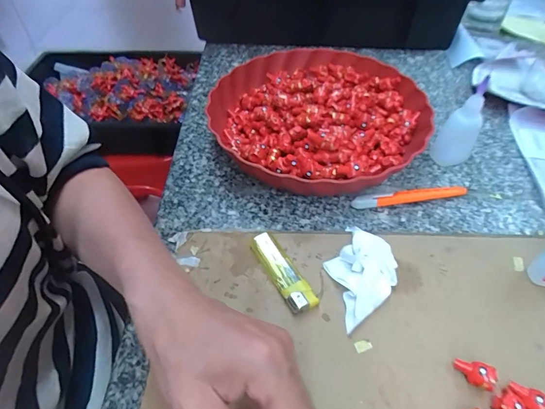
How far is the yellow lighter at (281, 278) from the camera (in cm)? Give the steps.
Opposite edges: (256, 235), (308, 310)
Actual span ~ 7.7 cm
Apparent span = sqrt((308 - 256)**2 + (310 - 235)**2) = 91 px
Focal length ~ 360 px
Distance from the camera = focal length * actual span / apparent span = 360 * 7.7 / 91 = 30.5 cm
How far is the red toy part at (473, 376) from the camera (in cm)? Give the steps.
Opposite edges: (452, 364), (497, 380)
Actual span ~ 3.3 cm
Apparent span = sqrt((497 - 452)**2 + (380 - 364)**2) = 48 px
Distance from the camera = focal length * actual span / apparent span = 360 * 3.3 / 48 = 24.8 cm
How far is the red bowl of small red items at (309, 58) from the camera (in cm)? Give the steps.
Opposite edges: (207, 121), (433, 121)
Actual span ~ 26.4 cm
Apparent span = 433 - 207 = 226 px
Distance from the camera = focal length * actual span / apparent span = 360 * 26.4 / 226 = 42.1 cm
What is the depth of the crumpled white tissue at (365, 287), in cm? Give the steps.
Opposite edges: (355, 227), (347, 335)
Actual span ~ 8.9 cm
Apparent span = sqrt((355 - 347)**2 + (335 - 227)**2) = 108 px
Distance from the camera = focal length * actual span / apparent span = 360 * 8.9 / 108 = 29.7 cm
